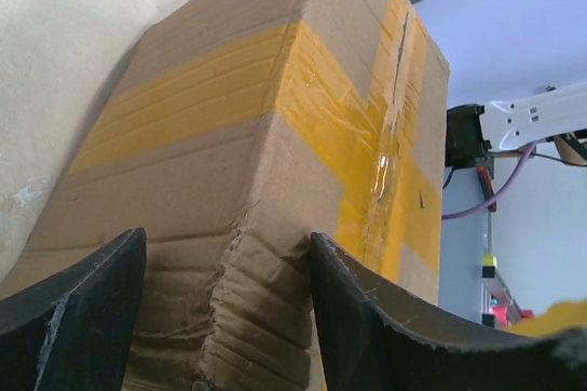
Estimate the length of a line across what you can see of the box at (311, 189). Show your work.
Real size ~ 21.6 cm
Edges: (122, 81), (437, 261)
Apparent size = sqrt((437 - 122)**2 + (261 - 81)**2) = 363 px
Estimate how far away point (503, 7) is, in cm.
73.6
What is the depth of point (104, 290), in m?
0.102
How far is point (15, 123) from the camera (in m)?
0.249
